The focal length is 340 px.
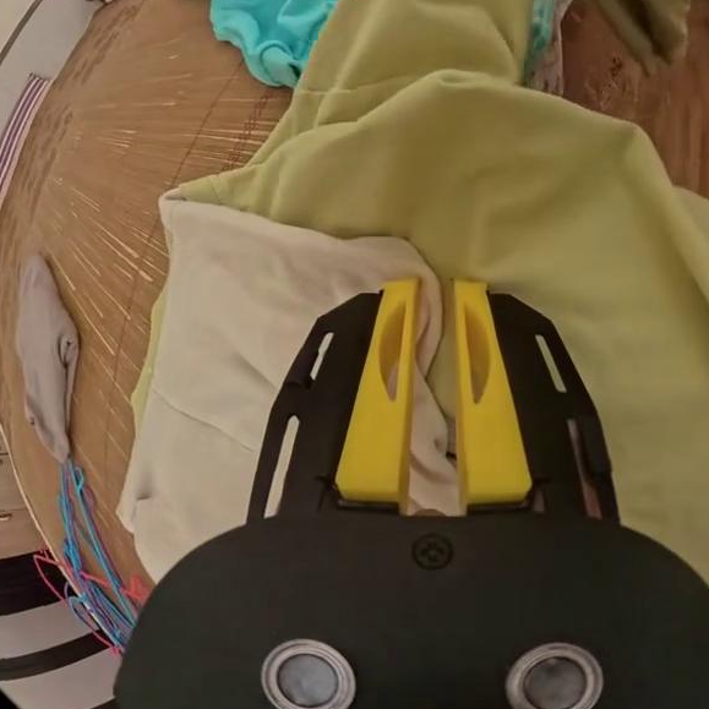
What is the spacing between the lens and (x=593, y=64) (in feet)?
1.929

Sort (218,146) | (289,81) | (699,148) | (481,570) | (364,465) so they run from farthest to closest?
(699,148)
(218,146)
(289,81)
(364,465)
(481,570)

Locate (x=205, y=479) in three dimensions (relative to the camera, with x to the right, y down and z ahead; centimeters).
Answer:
(-11.8, 9.9, 25.8)

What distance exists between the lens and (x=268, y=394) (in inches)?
9.12

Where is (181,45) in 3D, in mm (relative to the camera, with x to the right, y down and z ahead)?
(-339, -487, 409)

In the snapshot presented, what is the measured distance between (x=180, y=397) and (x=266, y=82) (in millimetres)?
308

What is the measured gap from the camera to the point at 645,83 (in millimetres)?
522

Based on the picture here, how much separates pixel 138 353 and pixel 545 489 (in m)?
0.410

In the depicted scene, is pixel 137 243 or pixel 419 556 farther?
pixel 137 243

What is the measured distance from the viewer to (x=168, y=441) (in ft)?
0.890

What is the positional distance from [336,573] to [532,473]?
0.043m

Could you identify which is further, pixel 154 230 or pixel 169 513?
pixel 154 230

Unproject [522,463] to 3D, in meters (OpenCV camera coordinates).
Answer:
(0.034, 0.024, 0.066)

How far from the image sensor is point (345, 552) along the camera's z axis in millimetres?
55

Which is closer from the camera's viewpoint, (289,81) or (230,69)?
(289,81)

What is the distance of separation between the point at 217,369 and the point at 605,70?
1179 mm

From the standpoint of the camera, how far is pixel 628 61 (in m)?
0.533

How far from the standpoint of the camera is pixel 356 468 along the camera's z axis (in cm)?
7.3

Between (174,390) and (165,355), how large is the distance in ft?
0.095

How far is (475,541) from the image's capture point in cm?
5.2

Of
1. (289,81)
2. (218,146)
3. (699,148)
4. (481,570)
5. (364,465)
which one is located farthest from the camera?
(699,148)

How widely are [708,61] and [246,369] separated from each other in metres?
1.442

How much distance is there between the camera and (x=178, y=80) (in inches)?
15.31
